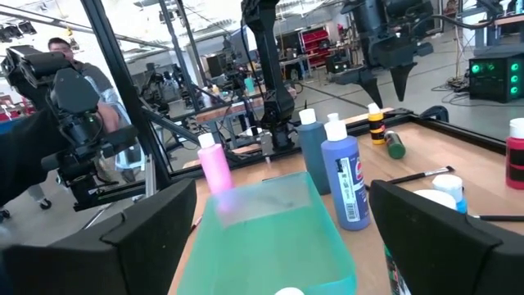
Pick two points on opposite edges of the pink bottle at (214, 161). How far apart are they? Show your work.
Actual size ≈ 5.0 cm
Opposite edges: (201, 166), (225, 158)
Size in the image = sqrt((225 - 201)^2 + (166 - 158)^2) = 25 px
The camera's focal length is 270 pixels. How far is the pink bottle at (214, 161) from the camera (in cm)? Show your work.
Depth = focal length * actual size / size in the image = 270 * 5.0 / 25 = 54.0 cm
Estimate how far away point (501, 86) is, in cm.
280.2
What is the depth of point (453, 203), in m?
0.155
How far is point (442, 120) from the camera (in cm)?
65.0
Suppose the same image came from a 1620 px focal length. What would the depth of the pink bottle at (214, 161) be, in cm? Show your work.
Depth = focal length * actual size / size in the image = 1620 * 5.0 / 25 = 324.0 cm
